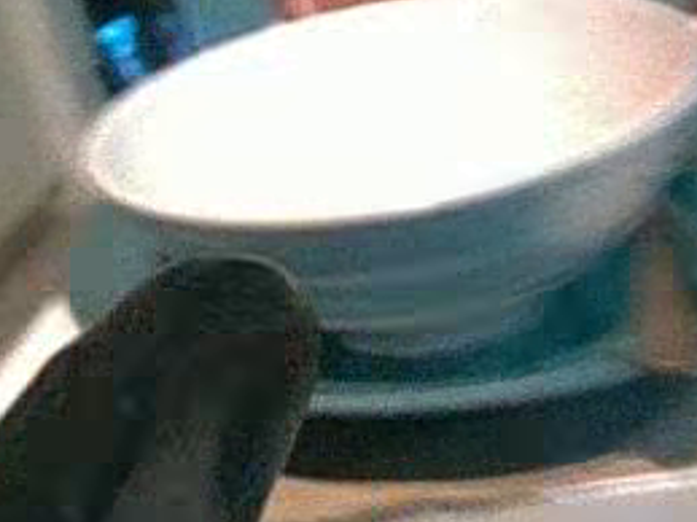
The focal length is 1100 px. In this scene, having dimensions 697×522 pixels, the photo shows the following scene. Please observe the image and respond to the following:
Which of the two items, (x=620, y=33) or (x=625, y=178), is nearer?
(x=625, y=178)

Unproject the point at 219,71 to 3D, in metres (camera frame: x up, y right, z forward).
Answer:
(0.056, -0.037, 0.335)

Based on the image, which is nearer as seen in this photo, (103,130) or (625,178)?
(625,178)

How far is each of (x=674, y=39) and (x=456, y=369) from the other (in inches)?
4.03

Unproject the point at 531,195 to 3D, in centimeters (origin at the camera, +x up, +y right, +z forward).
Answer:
(1.3, 3.8, 22.4)

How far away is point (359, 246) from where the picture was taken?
226mm

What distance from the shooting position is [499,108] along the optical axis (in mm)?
315

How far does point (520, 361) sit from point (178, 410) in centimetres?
17.8

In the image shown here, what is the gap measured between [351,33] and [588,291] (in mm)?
128

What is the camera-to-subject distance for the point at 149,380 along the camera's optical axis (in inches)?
3.04

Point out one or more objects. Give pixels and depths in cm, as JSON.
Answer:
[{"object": "white bowl", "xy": [399, 130], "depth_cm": 32.7}]

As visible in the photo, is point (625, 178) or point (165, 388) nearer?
point (165, 388)

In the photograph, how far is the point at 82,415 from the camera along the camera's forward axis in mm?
74

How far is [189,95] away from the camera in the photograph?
12.84 inches

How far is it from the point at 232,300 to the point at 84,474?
25 millimetres

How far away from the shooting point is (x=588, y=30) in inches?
12.02

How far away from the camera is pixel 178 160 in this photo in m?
0.311

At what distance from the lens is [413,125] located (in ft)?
1.073
